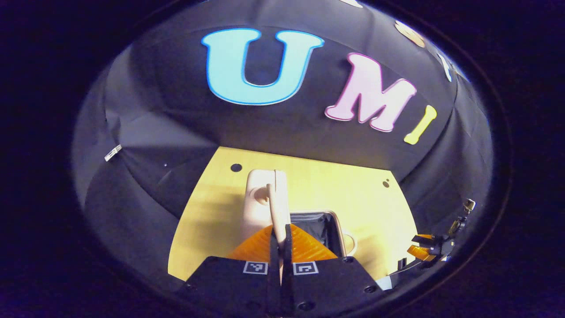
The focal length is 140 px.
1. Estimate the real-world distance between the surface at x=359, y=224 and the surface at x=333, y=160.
approximately 38.8 cm
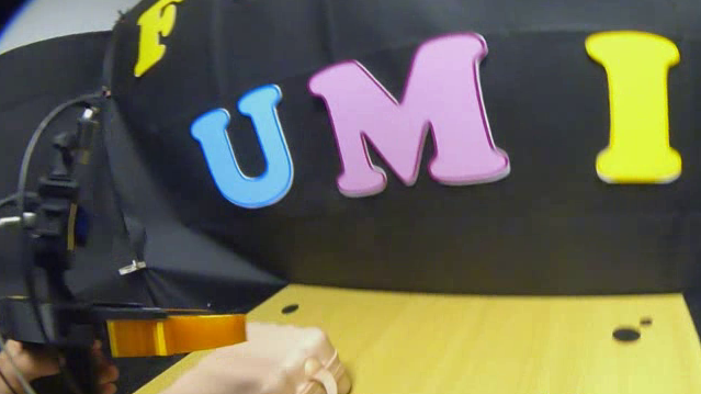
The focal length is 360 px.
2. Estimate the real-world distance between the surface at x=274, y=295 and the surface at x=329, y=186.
approximately 50.1 cm
